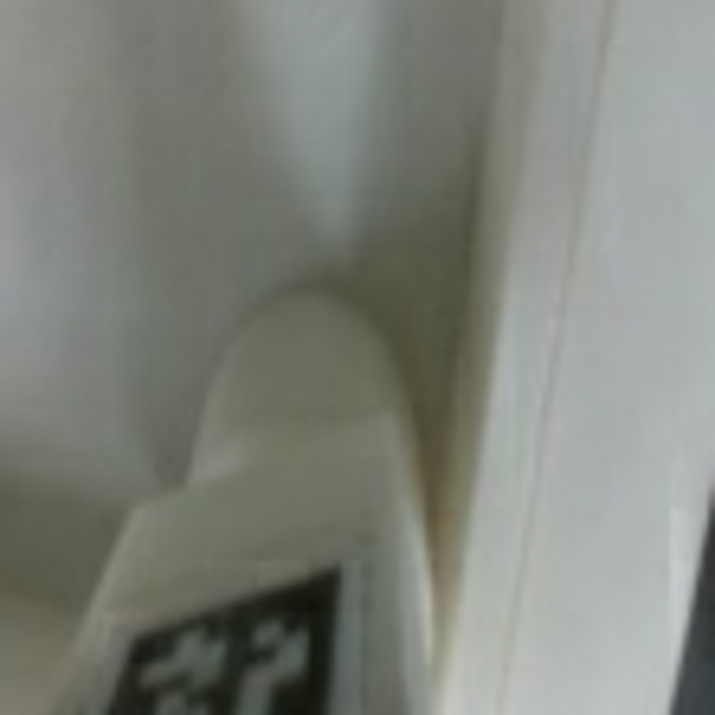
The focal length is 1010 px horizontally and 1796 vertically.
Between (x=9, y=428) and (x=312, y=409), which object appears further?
(x=9, y=428)

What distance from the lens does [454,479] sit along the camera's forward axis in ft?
0.46

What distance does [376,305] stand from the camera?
14.7cm

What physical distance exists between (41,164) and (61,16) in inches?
0.49

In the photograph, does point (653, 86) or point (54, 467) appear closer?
point (653, 86)

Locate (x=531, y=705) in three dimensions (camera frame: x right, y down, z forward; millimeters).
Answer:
(22, 25, 130)

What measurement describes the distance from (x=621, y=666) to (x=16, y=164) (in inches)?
3.57

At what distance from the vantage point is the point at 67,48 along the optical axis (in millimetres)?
139

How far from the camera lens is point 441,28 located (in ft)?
0.46

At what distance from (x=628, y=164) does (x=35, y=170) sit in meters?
0.08

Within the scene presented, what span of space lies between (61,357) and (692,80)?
89mm

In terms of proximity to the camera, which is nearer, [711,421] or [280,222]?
[711,421]

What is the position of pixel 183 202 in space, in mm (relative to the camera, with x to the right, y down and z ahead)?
(-25, -12, 144)

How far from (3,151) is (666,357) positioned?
90 mm

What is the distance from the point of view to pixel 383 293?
14.7 cm

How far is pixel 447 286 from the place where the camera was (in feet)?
0.48

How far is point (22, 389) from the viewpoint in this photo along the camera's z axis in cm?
14.9

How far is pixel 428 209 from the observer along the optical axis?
14.4cm

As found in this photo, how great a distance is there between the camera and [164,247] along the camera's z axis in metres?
0.14

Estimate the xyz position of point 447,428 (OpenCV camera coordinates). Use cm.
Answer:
(1.3, 0.6, 14.8)

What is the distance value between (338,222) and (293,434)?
0.082 ft
